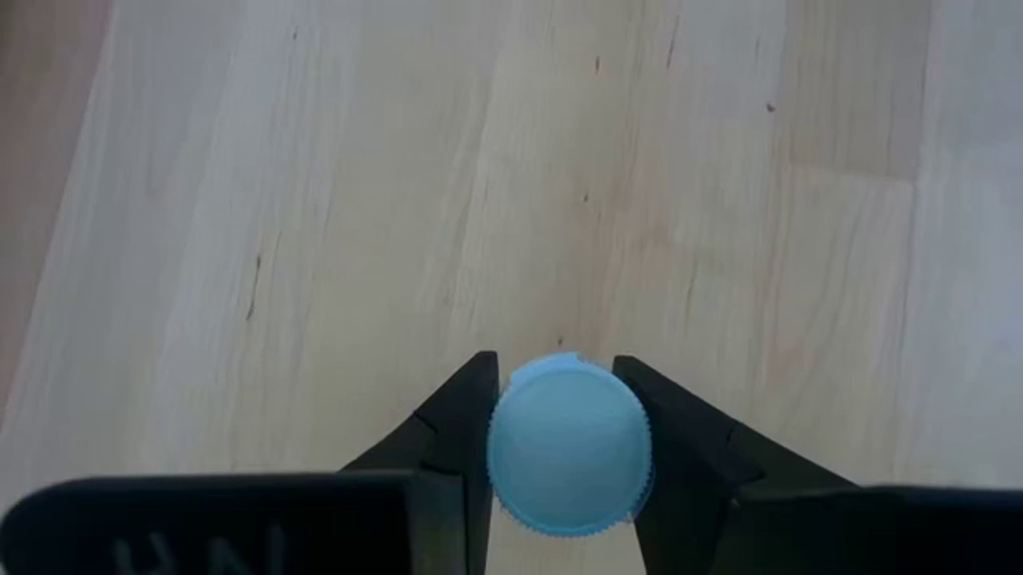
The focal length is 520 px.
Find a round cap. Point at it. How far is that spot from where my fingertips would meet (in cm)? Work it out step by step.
Where the fingertips would meet: at (564, 383), depth ≈ 11.0 cm
Round cap: at (569, 463), depth ≈ 8.0 cm
Forward = object depth − fingertip depth = 8.0 − 11.0 = -3.0 cm
Right of the fingertips ≈ -0.2 cm
Down from the fingertips ≈ 0.7 cm
Straight-line distance = √(forward² + right² + down²) = √((-3.0)² + (-0.2)² + 0.7²) = 3.1 cm
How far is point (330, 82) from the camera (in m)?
0.18
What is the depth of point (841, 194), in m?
0.17
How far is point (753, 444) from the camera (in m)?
0.07
